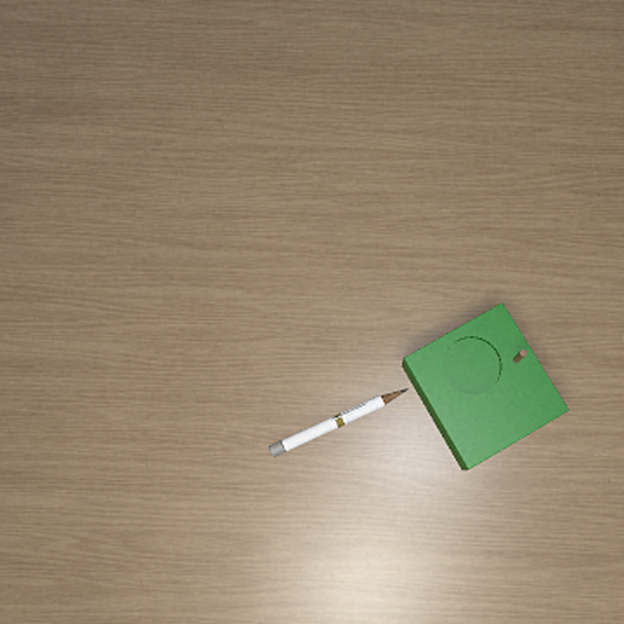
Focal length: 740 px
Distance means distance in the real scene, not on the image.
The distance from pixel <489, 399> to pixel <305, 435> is 14 centimeters.
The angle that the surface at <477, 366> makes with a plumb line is 90 deg.
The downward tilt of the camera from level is 76 deg.
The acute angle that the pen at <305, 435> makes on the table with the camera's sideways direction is 23 deg.
